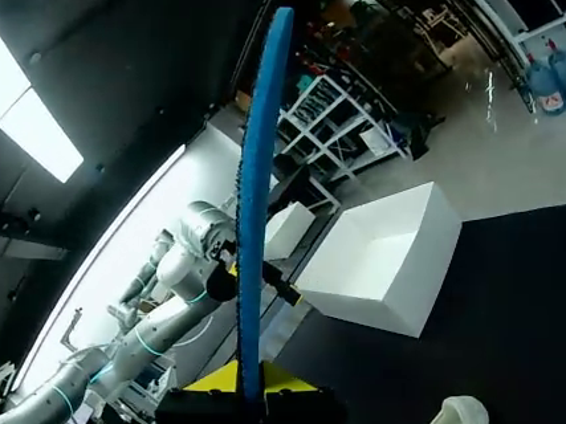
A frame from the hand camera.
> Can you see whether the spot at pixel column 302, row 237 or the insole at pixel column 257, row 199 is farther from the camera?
the spot at pixel column 302, row 237
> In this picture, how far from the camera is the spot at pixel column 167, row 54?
3.42 m
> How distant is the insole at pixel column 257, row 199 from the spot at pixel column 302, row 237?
1.48 m
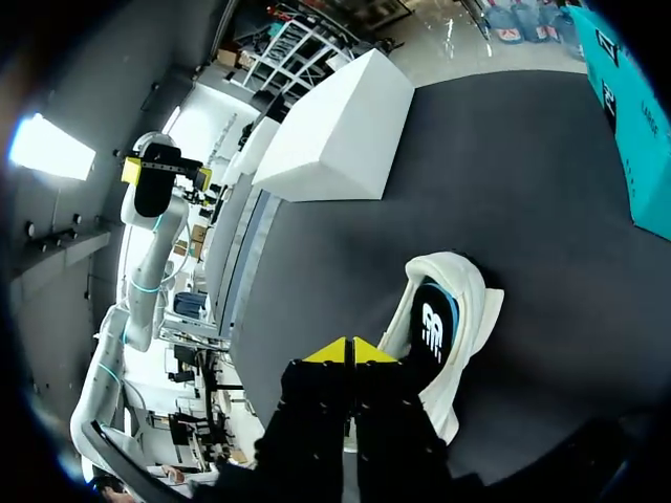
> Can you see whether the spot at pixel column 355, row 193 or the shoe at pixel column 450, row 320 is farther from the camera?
the spot at pixel column 355, row 193
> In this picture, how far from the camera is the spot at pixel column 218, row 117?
3.20 m
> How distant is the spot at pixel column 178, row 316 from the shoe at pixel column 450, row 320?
2.18 m
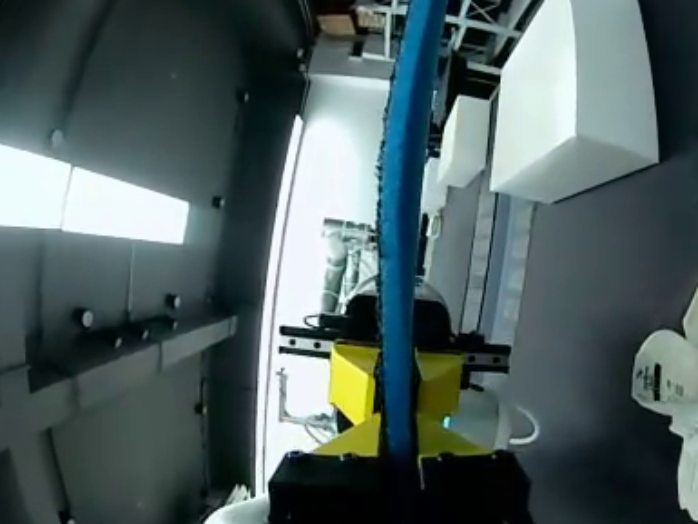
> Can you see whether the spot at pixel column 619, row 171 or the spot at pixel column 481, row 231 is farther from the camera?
the spot at pixel column 481, row 231
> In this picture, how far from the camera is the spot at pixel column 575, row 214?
0.61 m
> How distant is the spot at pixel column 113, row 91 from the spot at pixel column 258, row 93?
2.83 m
